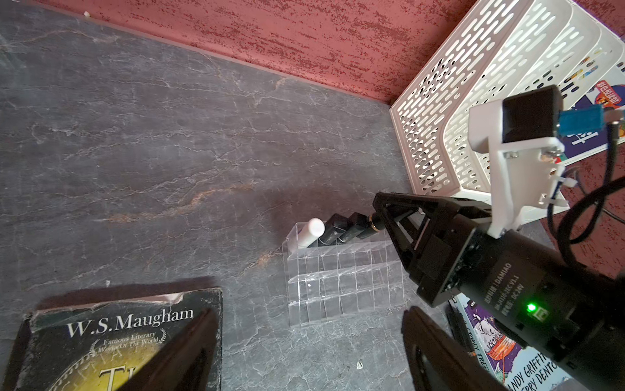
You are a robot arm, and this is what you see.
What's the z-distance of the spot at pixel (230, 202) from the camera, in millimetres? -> 296 millimetres
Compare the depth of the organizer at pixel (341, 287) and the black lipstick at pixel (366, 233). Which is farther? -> the organizer
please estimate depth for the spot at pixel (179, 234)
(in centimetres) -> 25.8 centimetres
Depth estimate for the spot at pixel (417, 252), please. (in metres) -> 0.178 metres
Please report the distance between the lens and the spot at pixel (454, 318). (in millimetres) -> 332 millimetres
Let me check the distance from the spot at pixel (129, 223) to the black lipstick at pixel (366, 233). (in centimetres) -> 26.6 centimetres
